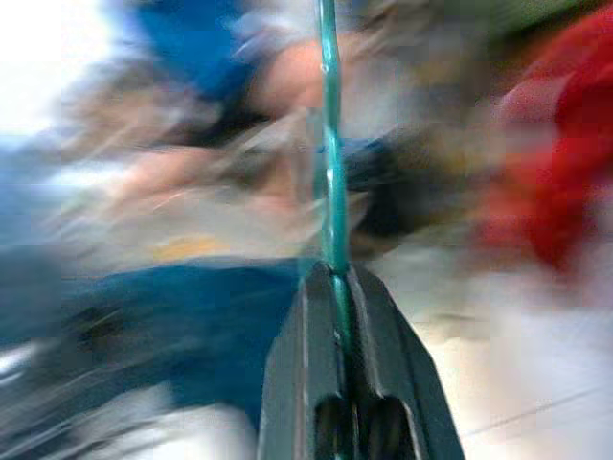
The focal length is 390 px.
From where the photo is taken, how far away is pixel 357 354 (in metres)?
0.074

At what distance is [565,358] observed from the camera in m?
0.840

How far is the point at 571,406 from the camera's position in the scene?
0.805 meters

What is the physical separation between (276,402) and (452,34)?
95.6 centimetres

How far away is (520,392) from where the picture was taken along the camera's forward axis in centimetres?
84.7

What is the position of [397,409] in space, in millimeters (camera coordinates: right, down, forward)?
(15, 30, 63)

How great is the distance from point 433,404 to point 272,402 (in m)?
0.028

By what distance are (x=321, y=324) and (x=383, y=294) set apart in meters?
0.018

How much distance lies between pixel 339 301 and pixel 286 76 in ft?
2.828

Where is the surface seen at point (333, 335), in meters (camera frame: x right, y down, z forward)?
(0.005, 0.021, 0.074)

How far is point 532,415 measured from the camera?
2.691 ft

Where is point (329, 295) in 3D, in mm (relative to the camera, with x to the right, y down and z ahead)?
(5, 15, 84)

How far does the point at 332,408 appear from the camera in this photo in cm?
6.3

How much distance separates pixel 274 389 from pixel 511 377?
0.977 m

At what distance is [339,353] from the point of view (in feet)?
0.237

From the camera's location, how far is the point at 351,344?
7.7 cm

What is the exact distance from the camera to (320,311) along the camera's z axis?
0.079 meters

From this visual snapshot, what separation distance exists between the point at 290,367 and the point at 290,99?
2.894ft
